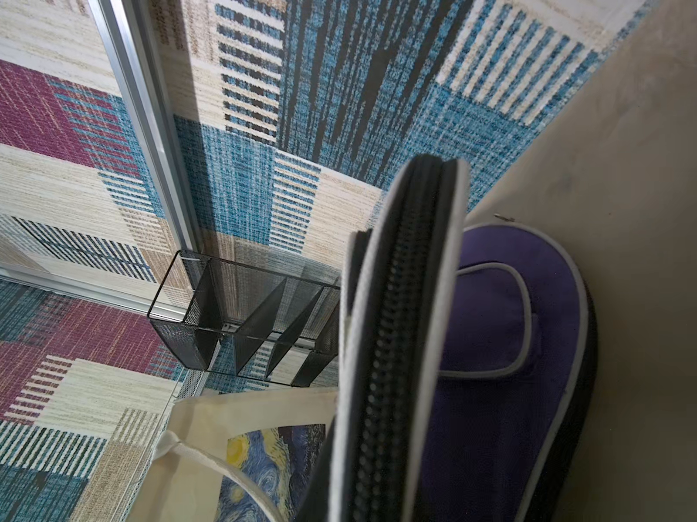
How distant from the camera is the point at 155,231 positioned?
55.6cm

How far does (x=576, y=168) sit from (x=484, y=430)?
0.18m

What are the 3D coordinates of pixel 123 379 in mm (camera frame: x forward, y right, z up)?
(769, -565, -280)

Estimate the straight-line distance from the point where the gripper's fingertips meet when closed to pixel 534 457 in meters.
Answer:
0.12

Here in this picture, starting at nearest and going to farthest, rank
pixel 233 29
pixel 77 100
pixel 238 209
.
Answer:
pixel 233 29, pixel 77 100, pixel 238 209

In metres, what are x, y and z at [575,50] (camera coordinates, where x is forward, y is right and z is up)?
(0.229, 0.185, 0.160)

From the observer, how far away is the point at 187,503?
34.6 cm

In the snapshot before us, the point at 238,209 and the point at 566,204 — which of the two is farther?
the point at 238,209

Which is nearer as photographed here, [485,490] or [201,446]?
[485,490]

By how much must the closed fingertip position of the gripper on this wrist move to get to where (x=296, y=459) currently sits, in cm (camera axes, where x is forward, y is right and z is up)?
(30.5, -7.3, -19.9)

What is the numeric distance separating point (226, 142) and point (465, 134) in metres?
0.28

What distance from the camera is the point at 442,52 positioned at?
253mm

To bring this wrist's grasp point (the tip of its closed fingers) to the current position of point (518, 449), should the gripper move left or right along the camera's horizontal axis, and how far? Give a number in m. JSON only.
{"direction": "right", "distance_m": 0.089}

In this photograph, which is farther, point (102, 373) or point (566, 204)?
point (102, 373)

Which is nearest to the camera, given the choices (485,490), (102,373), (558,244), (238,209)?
(485,490)

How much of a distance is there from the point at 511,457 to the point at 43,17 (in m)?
0.52

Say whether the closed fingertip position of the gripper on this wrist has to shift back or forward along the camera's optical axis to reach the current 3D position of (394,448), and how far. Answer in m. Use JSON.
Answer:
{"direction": "back", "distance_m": 0.045}

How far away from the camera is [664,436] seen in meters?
0.12

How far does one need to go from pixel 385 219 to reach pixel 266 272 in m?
0.50

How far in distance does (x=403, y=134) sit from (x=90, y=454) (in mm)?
912

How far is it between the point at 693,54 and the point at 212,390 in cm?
95.2

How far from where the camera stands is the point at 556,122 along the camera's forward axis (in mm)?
243

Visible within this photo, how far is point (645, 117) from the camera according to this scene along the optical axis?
166mm

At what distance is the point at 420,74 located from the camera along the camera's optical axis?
270mm

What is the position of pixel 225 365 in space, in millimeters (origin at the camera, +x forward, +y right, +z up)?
(804, -327, -260)

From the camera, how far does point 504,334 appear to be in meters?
0.19

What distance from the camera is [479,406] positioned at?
0.619 ft
